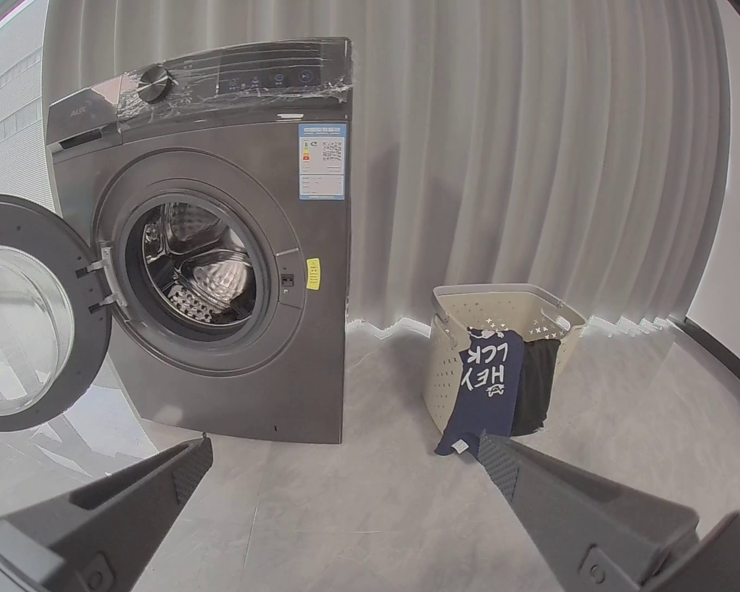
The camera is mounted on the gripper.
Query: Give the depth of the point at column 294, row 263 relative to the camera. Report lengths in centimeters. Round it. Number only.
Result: 46
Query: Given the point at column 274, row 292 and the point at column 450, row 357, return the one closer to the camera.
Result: point at column 274, row 292
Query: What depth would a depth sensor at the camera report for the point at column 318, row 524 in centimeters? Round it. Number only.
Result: 50
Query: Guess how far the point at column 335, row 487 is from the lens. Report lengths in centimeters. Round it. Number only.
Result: 58
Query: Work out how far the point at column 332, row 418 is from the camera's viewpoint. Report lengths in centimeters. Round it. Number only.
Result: 62
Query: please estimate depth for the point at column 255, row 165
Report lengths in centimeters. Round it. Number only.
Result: 38
